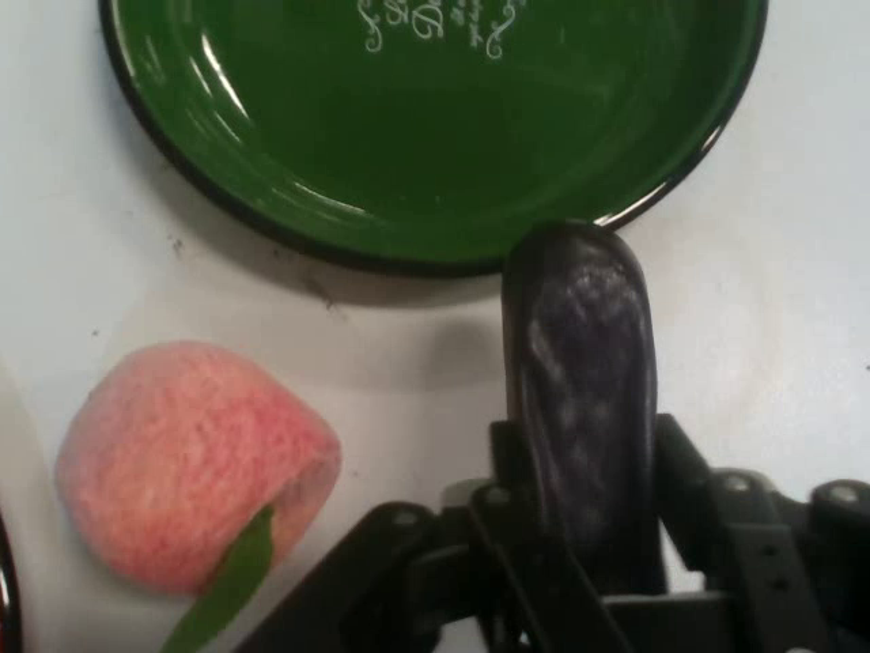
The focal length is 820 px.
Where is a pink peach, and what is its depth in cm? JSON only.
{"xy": [192, 470], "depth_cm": 20.2}
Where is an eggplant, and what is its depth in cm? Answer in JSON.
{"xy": [581, 366], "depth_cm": 16.6}
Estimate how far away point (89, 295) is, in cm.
27.4
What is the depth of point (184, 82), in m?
0.27
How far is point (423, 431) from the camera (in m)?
0.27
